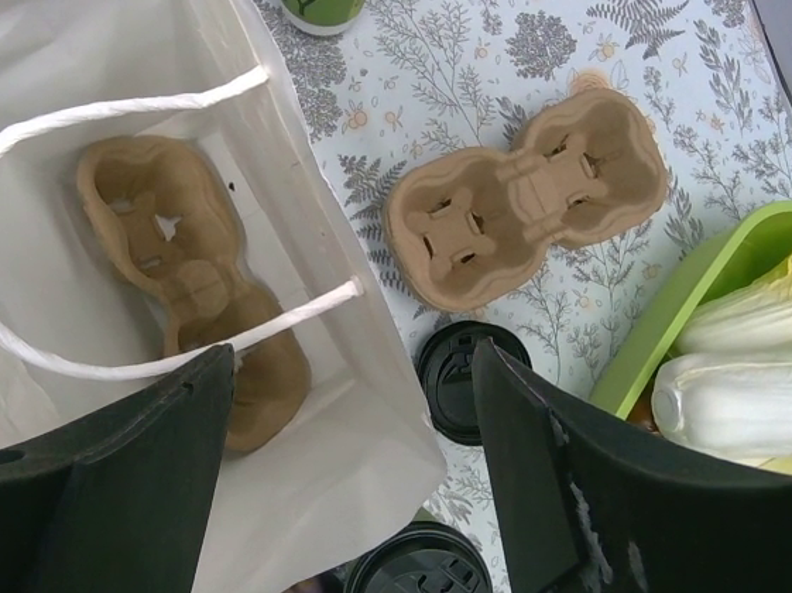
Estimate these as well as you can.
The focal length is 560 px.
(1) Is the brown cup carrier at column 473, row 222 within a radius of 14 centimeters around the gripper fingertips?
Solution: Nope.
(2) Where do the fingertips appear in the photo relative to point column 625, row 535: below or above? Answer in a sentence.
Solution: The fingertips appear above point column 625, row 535 in the photo.
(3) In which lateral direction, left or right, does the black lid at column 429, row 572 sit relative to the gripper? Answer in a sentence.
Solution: Relative to the end effector, the black lid at column 429, row 572 falls on the right.
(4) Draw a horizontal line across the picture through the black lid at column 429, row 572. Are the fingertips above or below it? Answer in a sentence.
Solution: The fingertips appear above the black lid at column 429, row 572 in the picture.
